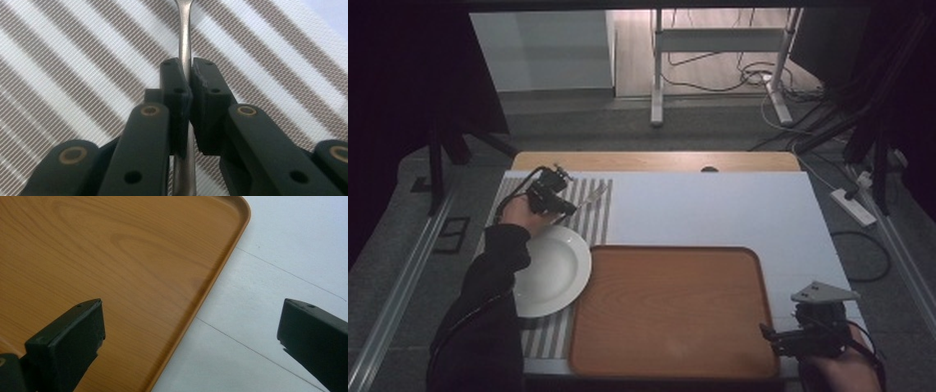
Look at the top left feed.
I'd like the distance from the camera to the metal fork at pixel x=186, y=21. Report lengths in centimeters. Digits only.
10.9
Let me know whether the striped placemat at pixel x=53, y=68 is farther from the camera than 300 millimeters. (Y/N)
N.
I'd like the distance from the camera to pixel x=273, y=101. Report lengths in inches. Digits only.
5.1
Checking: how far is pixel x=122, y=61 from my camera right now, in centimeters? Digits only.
12.4
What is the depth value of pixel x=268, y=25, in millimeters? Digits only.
135
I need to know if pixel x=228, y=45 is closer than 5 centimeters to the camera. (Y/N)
N.
